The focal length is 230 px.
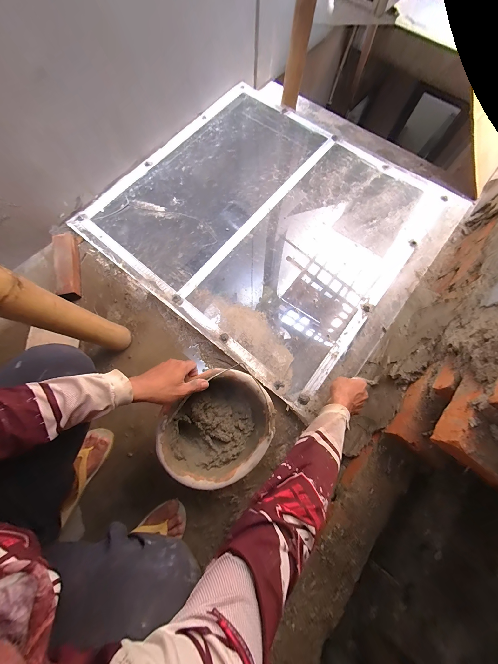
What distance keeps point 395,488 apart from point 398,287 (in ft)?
1.91

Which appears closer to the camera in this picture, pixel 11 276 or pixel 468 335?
pixel 11 276

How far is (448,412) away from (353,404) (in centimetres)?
16.8

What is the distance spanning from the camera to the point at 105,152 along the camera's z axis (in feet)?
2.45

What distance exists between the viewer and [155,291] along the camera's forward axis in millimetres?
733

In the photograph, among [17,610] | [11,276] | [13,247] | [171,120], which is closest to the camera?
[17,610]

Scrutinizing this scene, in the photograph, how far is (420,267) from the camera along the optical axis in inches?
29.80

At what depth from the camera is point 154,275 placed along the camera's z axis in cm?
74.5

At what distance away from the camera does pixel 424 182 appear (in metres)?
0.86

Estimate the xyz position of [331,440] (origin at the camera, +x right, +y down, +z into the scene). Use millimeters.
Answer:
(152, 199, 415)

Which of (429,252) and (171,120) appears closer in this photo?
(429,252)

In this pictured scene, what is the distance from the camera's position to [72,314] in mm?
468

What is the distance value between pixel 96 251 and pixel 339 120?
1.24 m

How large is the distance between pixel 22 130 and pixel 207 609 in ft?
3.17

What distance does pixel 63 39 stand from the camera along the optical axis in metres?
0.49

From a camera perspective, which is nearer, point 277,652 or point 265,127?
point 277,652

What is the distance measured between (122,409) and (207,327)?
1.096 feet

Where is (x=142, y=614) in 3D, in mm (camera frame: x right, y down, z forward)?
(-93, 247, 197)

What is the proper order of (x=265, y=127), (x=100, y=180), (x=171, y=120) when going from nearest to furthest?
(x=100, y=180)
(x=265, y=127)
(x=171, y=120)

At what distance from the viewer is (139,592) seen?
0.21m

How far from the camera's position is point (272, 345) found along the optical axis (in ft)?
2.32

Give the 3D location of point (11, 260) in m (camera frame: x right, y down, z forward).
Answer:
(-0.749, -0.226, 0.713)

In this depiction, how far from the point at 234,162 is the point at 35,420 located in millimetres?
1015
